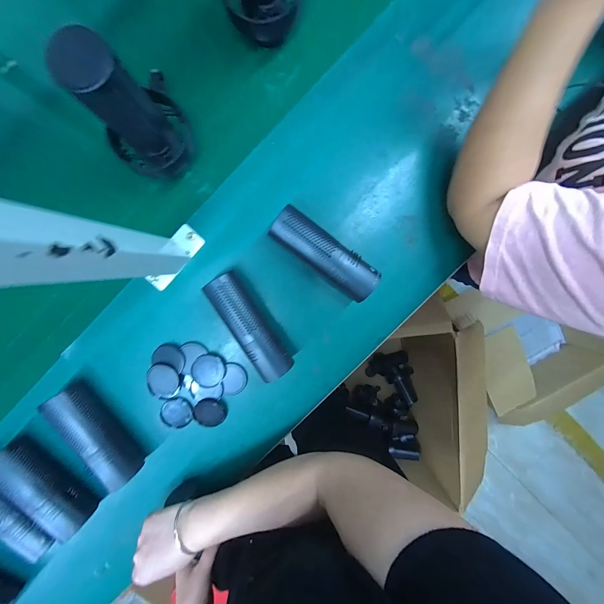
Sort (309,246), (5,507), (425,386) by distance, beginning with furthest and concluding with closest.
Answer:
1. (425,386)
2. (5,507)
3. (309,246)

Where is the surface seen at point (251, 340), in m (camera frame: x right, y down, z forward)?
(-0.070, 0.054, 0.370)

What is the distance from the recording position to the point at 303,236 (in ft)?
1.158

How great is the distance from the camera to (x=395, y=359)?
1.176m

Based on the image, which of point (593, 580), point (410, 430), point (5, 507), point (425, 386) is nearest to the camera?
point (5, 507)

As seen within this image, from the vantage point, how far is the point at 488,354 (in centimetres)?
111.0

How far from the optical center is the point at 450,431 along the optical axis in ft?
2.920

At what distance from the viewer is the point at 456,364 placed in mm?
804

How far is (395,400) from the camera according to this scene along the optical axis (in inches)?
45.79

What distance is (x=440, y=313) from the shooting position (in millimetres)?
787

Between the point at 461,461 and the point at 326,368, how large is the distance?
2.413 feet

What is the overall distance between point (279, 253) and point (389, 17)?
362 mm

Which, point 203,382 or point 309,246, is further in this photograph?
point 203,382

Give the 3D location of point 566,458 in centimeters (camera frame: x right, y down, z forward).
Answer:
(130.6, 77.3, 130.8)

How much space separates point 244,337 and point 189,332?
108 mm

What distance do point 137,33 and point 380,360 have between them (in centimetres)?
117.8

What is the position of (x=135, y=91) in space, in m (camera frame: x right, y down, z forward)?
(-0.173, -0.219, 0.276)

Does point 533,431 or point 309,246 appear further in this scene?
point 533,431

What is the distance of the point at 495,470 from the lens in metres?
1.326

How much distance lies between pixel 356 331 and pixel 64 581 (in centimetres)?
67.6

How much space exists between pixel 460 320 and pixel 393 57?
923mm

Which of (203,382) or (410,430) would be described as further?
(410,430)

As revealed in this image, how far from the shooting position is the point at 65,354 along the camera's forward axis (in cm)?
40.0
